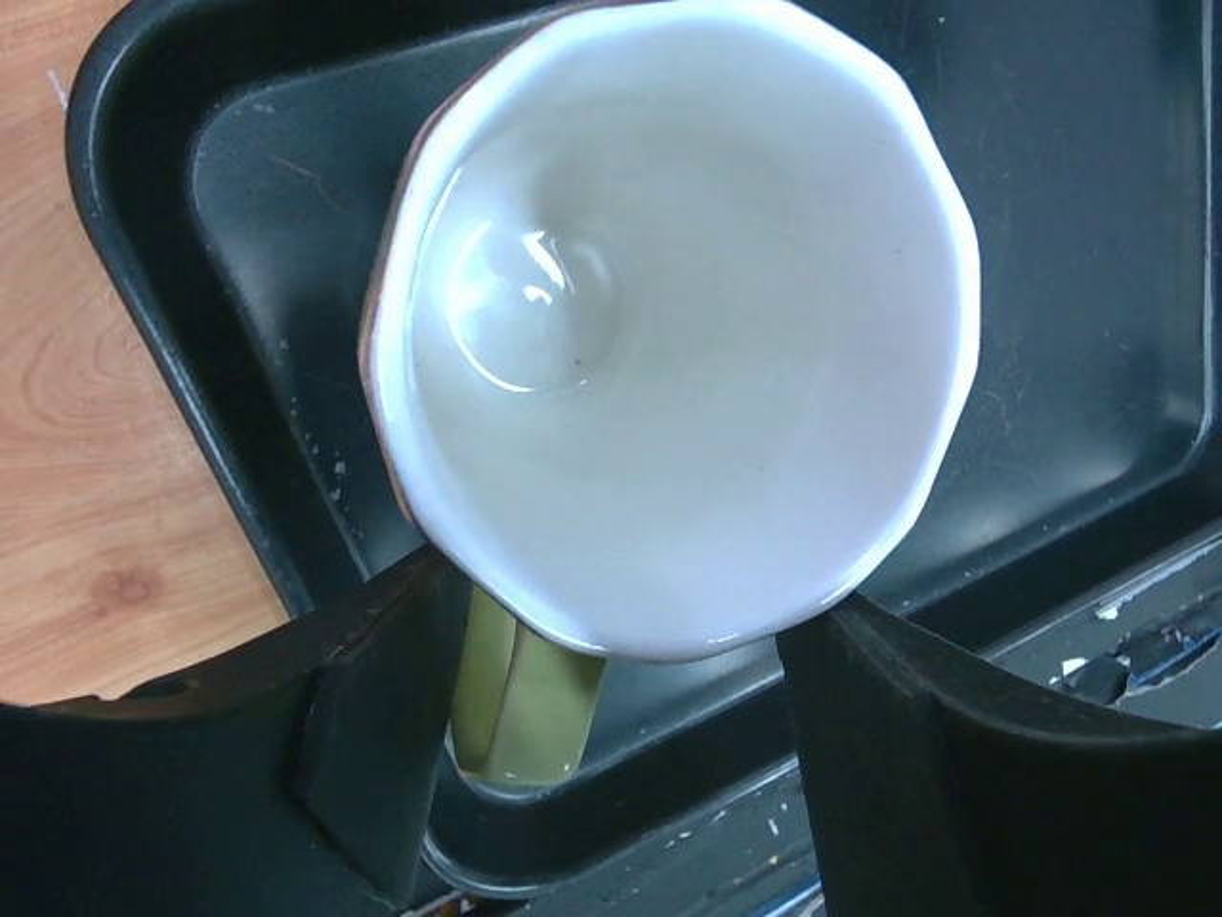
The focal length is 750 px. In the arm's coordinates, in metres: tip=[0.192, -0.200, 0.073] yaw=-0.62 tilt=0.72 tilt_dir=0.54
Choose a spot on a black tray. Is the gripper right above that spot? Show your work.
Black tray: at (239, 128)
Going straight down, the gripper lands at: (619, 558)
Gap right in the picture ≈ -0.070 m
Gap up in the picture ≈ 0.086 m
Picture right, in the arm's axes = (cos(yaw), sin(yaw)) = (cos(-0.62), sin(-0.62)) = (0.814, -0.581)
Picture up, in the arm's axes = (-sin(yaw), cos(yaw)) = (0.581, 0.814)
Move = gap right × picture right + gap up × picture up = -0.070 × (0.814, -0.581) + 0.086 × (0.581, 0.814) = (-0.007, 0.111) m
Target = tip + move = (0.192, -0.200) + (-0.007, 0.111) = (0.185, -0.089) m
Distance to move = √((-0.007)² + 0.111²) = 0.111 m
Lined up (within 0.02 m)? 0.111 ≥ 0.02, so no
